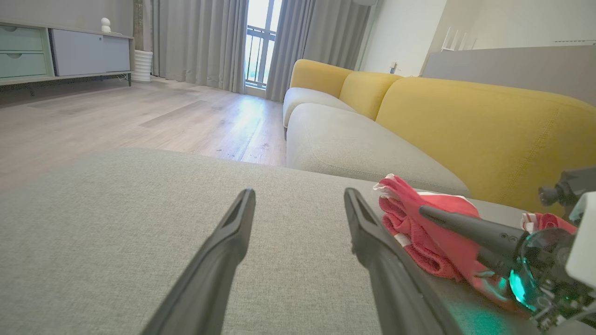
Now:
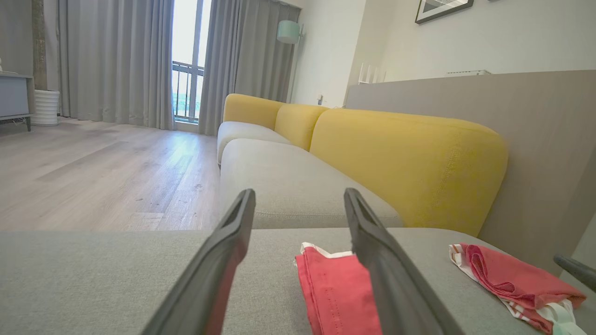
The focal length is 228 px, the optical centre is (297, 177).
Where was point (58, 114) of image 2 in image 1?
[151, 73]
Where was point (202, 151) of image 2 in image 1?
[269, 115]
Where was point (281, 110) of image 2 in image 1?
[348, 77]
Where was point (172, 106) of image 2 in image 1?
[244, 70]
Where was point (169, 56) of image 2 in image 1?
[245, 21]
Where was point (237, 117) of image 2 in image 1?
[303, 83]
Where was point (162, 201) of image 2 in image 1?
[236, 153]
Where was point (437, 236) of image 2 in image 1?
[509, 210]
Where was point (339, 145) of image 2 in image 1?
[410, 116]
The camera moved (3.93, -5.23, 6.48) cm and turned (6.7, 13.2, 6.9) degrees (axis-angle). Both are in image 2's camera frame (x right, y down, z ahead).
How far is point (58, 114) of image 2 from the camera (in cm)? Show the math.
In image 1: (151, 73)
Lens distortion: too large to triangulate
Estimated depth ≈ 273.6 cm
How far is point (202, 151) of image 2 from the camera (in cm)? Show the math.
In image 1: (269, 115)
Lens distortion: small
With the camera's turn undone = (269, 115) rotated by (-6.7, -13.2, -6.9) degrees = (208, 147)
Disparity in x = 208 - 202 = 6 px, too small to triangulate
Estimated depth ≈ 239.8 cm
